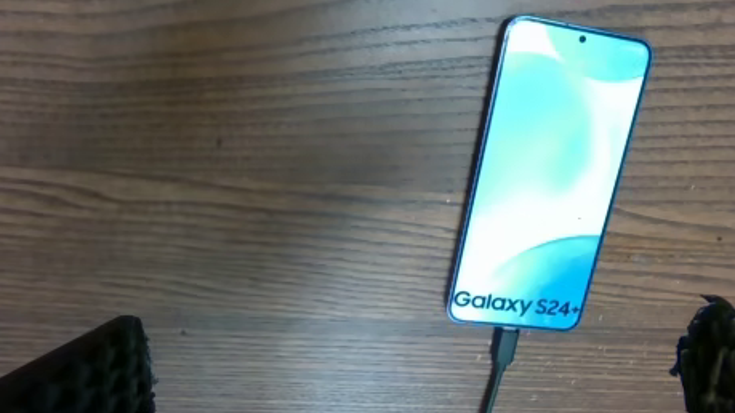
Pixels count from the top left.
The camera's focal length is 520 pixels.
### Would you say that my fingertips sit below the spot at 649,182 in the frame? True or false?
true

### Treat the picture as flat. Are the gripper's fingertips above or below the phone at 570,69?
below

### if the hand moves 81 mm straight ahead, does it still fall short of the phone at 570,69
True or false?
true

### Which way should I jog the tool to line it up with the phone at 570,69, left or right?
right

